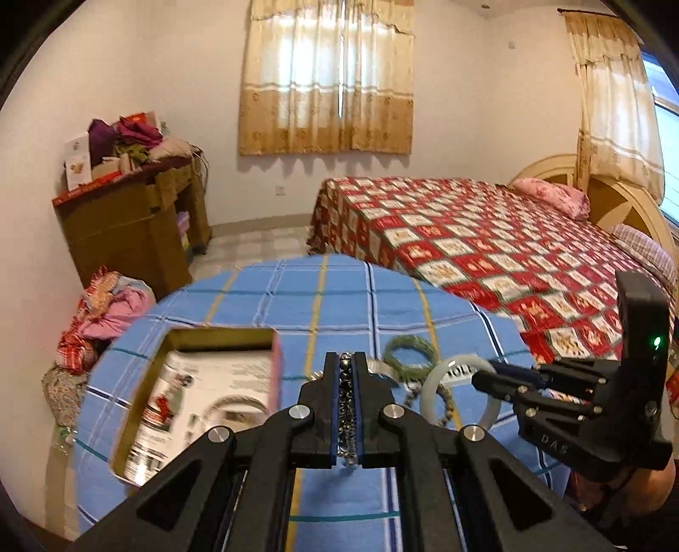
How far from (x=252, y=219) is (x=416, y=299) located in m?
2.07

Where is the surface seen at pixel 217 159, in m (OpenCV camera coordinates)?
(-1.001, -1.072, 1.725)

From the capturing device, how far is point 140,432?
175mm

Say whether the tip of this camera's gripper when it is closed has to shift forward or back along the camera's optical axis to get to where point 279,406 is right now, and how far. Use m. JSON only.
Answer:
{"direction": "forward", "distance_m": 0.111}

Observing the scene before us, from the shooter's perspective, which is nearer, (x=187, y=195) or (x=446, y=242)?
(x=446, y=242)

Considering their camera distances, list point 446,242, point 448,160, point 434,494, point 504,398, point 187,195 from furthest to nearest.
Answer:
point 448,160 > point 187,195 > point 446,242 > point 504,398 > point 434,494

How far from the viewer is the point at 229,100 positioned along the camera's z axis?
1473 mm

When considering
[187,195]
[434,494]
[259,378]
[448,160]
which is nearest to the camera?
[434,494]

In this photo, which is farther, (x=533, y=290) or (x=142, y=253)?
(x=142, y=253)

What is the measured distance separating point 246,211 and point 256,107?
2.970 feet

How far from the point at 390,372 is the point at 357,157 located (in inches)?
86.67

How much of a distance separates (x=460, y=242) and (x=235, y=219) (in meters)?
1.99

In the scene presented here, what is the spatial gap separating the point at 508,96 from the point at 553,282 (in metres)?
2.48

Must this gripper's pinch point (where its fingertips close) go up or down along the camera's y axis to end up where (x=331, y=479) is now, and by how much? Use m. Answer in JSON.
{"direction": "down", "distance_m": 0.124}

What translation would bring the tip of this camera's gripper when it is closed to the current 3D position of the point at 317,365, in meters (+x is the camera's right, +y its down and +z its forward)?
(-0.029, 0.049, 0.162)

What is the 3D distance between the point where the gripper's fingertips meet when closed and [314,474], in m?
0.14

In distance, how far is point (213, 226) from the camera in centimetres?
204.4

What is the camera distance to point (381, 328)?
33.9cm

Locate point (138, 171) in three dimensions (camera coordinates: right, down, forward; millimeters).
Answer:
(-826, -490, 731)

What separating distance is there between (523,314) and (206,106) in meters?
2.27

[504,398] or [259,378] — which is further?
[259,378]

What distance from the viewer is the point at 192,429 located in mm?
205

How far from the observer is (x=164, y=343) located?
25.4 cm

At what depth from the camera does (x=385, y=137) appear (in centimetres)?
194.1

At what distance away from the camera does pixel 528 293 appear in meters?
0.41

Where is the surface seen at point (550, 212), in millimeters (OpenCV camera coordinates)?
(1325, -515, 1219)

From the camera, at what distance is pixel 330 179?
4.224ft
